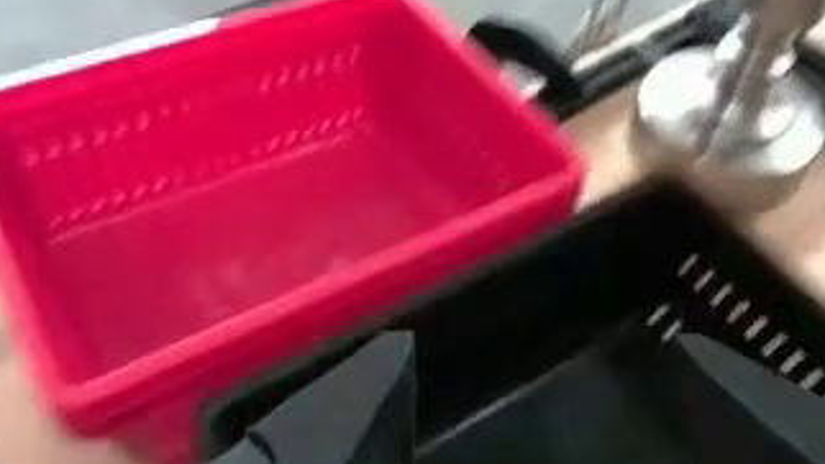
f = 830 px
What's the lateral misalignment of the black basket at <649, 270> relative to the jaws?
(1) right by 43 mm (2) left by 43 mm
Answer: (1)
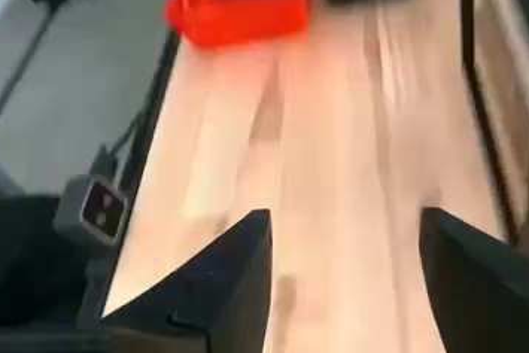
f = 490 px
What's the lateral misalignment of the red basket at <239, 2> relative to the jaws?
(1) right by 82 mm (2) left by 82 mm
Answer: (2)
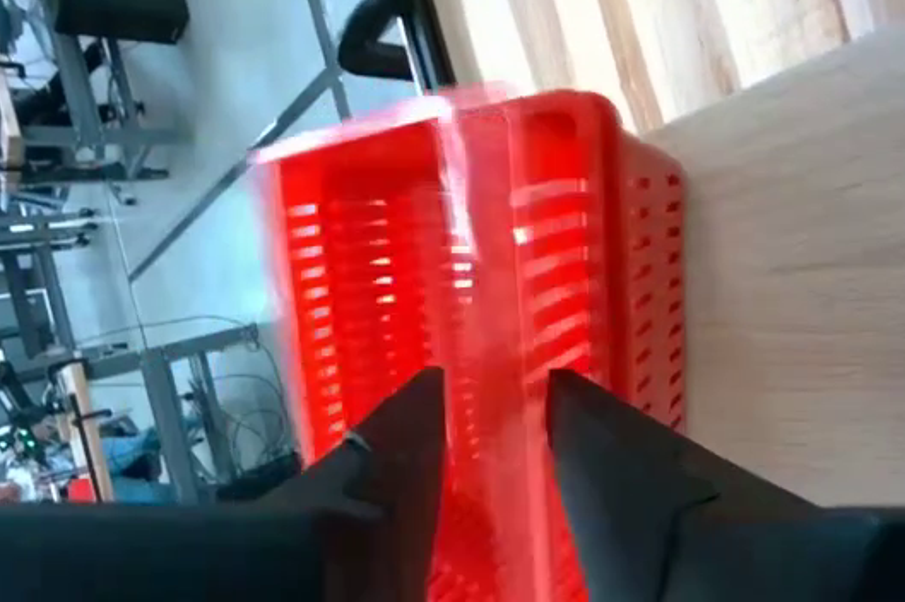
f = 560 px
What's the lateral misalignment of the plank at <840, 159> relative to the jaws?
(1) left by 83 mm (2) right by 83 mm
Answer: (2)
